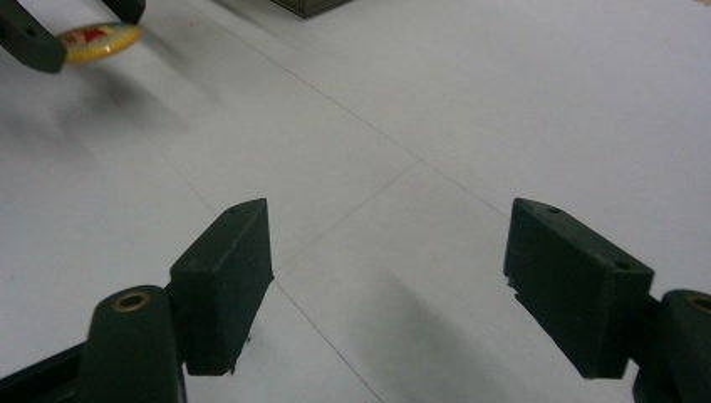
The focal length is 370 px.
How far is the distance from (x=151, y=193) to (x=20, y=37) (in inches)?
2.97

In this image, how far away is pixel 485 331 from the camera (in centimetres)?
13.2

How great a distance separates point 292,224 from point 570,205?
0.419ft

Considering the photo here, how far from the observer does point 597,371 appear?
0.224ft

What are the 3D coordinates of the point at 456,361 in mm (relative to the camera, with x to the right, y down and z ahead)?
(35, 55, 125)

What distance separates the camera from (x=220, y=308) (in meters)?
0.068

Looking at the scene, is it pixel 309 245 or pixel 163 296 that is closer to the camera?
pixel 163 296

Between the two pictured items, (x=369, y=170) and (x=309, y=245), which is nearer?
(x=309, y=245)

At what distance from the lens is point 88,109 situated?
8.11 inches

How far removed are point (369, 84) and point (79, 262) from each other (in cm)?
17.2

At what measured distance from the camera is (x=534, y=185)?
0.575 ft

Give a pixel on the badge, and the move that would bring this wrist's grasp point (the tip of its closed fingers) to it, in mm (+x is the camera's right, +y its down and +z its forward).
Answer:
(101, 41), offset (-126, -80, 54)

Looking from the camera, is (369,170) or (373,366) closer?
(373,366)

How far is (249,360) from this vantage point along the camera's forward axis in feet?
0.408

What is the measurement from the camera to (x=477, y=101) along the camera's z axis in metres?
0.215

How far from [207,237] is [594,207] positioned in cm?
16.9

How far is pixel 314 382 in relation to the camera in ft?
0.395

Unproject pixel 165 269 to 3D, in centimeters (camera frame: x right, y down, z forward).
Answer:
(-7.6, 2.7, 14.5)
